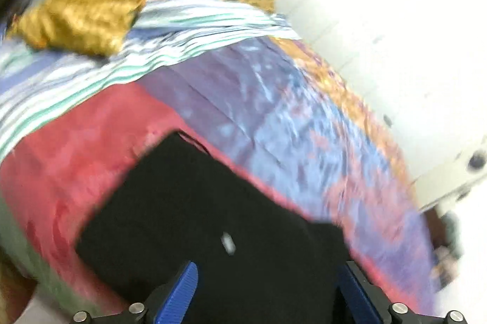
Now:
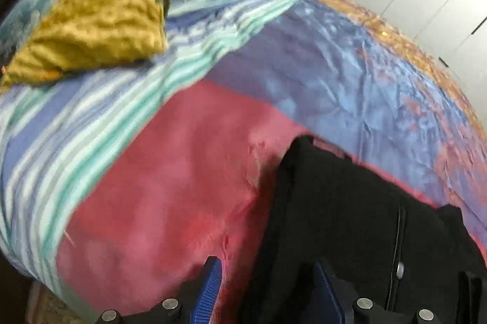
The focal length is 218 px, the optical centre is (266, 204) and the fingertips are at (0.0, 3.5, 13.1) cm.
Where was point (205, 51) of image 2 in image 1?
[148, 61]
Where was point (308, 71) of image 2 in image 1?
[219, 92]
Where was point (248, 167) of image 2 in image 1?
[137, 143]
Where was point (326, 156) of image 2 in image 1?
[186, 147]
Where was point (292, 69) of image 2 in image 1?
[205, 88]
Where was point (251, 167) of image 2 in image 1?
[139, 143]
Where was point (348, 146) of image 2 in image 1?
[228, 153]
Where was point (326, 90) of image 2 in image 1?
[228, 109]
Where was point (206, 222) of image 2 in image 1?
[96, 168]
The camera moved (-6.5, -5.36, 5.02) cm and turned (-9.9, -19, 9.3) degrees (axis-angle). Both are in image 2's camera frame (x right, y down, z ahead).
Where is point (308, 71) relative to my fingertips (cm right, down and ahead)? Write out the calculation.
In image 1: (219, 92)
Lens distortion: too large to triangulate
Depth by eye ≈ 25.2 cm
Right of the camera ≈ 5.7 cm
Down from the camera ≈ -18.2 cm
From the fingertips = (right, down, depth) - fingertips = (5.7, -18.2, 25.2) - (0.0, 3.5, 13.1) = (5.7, -21.7, 12.1) cm
Between the fingers? no
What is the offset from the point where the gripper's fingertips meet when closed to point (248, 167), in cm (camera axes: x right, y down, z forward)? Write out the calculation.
In image 1: (137, 143)
Lens distortion: too large to triangulate
Depth by eye ≈ 16.7 cm
Right of the camera = (x - centre x) × depth / focal length = (248 - 266) × 16.7 / 218 = -1.4 cm
Down from the camera = (y - centre y) × depth / focal length = (167 - 204) × 16.7 / 218 = -2.8 cm
From the fingertips = (right, down, depth) - fingertips = (-1.4, -2.8, 16.7) - (0.0, 3.5, 13.1) = (-1.4, -6.3, 3.6) cm
Between the fingers? no
